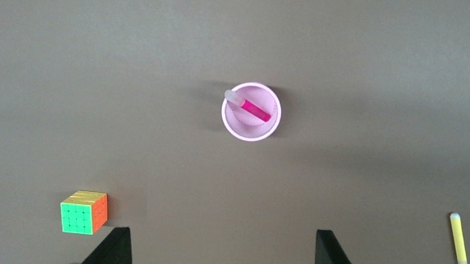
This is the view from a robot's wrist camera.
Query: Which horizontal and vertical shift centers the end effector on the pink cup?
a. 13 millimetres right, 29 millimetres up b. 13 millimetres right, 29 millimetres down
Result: a.
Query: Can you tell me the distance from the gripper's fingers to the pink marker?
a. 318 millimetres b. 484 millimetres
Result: a.
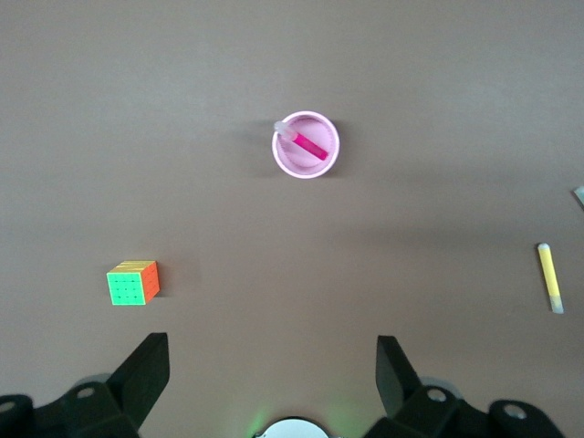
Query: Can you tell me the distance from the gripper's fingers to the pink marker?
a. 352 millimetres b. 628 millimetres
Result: a.
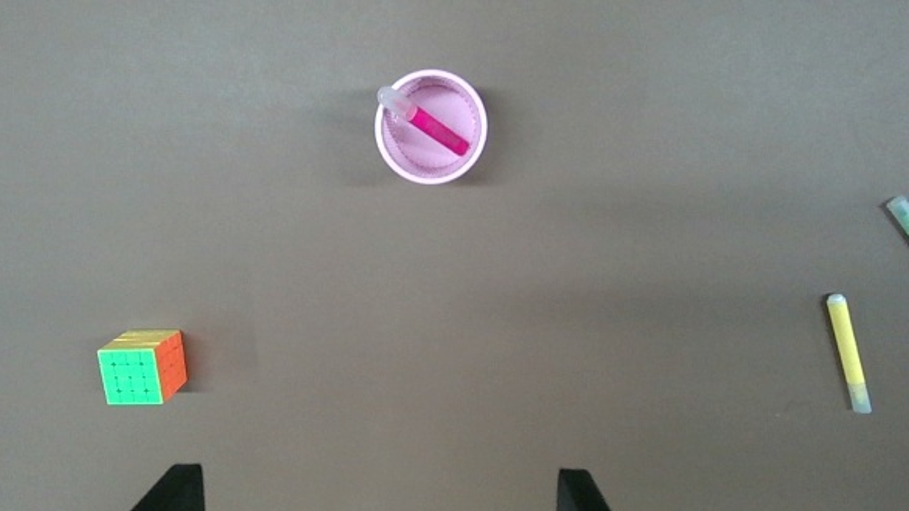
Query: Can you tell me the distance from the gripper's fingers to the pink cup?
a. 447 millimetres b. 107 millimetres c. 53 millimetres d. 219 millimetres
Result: a.
